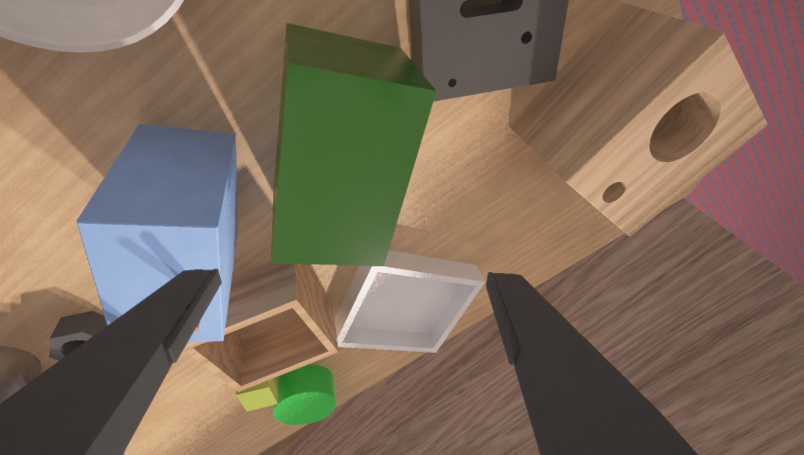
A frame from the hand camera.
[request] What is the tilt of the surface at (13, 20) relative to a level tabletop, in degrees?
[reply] 63°.
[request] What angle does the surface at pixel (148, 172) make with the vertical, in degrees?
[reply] 0°.
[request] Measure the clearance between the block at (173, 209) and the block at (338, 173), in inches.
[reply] 0.8 in.
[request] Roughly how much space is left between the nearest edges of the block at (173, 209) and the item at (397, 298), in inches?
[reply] 3.3 in.
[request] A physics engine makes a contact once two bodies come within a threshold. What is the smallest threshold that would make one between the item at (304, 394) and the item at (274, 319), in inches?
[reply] 2.1 in.
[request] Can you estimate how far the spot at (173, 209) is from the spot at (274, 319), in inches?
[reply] 6.3 in.
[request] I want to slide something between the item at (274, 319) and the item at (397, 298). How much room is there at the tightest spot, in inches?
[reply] 0.3 in.
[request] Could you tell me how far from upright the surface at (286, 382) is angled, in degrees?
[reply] 0°.
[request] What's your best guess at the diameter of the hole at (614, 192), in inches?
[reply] 0.5 in.
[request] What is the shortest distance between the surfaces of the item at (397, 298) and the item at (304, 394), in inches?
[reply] 2.0 in.
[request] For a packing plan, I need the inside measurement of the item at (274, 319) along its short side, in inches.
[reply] 2.0 in.
